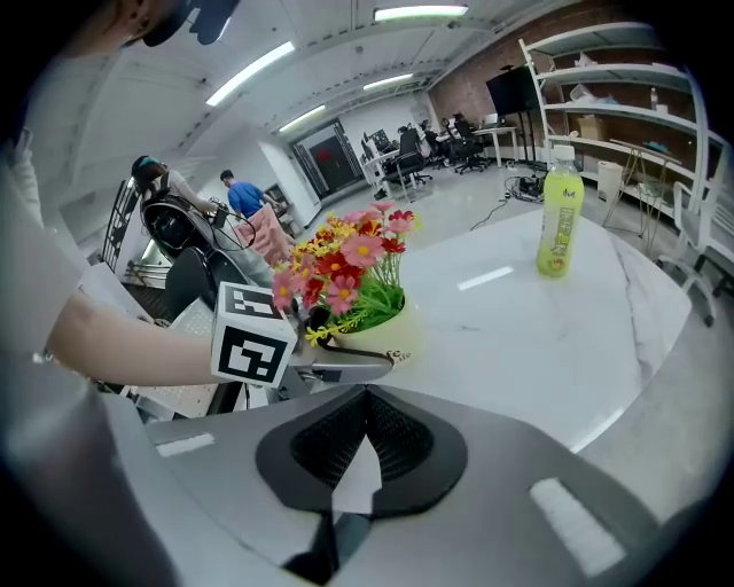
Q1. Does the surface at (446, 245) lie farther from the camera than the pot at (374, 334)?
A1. yes

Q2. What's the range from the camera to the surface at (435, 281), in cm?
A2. about 35 centimetres

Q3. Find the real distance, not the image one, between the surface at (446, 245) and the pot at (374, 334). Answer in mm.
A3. about 362 millimetres

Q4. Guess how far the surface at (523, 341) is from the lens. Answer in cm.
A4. about 20 centimetres

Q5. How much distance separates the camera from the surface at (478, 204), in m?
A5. about 1.47 metres

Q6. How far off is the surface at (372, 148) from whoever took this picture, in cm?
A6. about 236 centimetres

